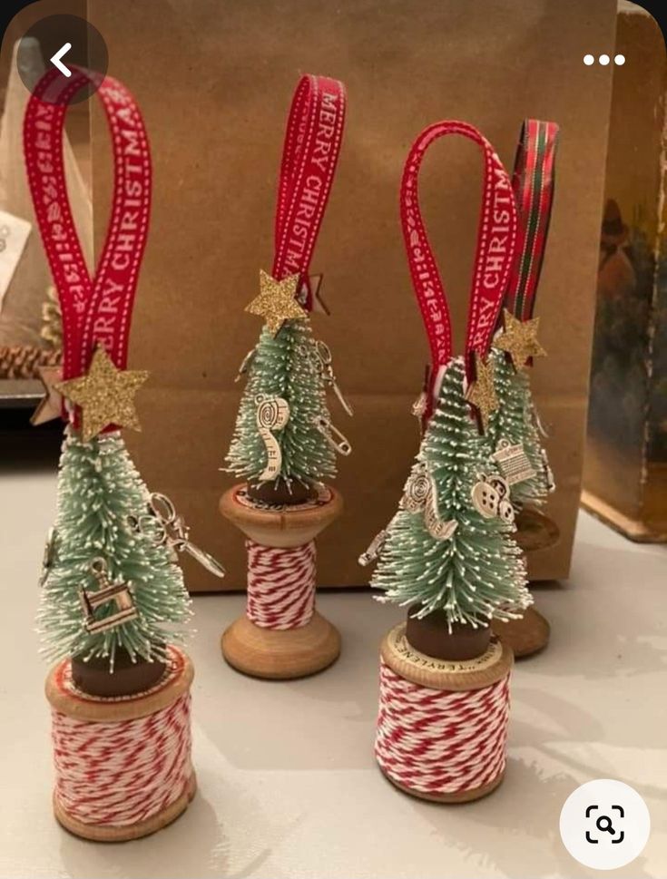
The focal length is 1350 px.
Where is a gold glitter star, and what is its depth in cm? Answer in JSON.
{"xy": [104, 395], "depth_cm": 32.0}
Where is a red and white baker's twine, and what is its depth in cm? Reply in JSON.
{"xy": [122, 765], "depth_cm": 33.1}
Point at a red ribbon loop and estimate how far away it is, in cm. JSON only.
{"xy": [59, 232], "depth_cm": 31.6}
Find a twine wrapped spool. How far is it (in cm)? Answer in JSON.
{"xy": [281, 588], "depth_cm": 41.7}
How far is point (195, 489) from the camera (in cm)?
47.0
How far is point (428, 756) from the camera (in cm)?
35.1
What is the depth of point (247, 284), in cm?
45.4
